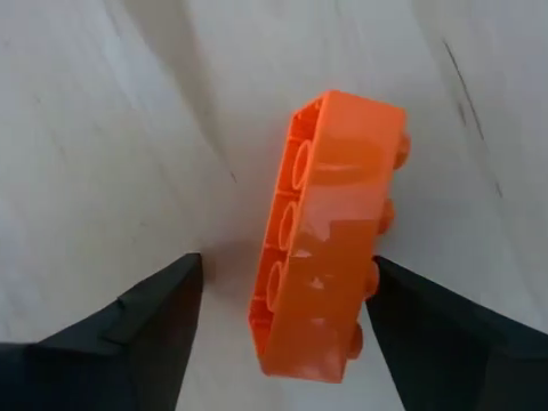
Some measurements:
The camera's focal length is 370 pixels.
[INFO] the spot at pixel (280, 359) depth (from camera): 0.078 meters
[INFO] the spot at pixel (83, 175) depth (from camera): 0.101 meters
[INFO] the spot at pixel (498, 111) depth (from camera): 0.123 meters
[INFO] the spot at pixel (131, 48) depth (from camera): 0.101 meters
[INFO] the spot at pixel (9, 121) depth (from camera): 0.096 meters
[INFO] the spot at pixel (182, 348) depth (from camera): 0.084 meters
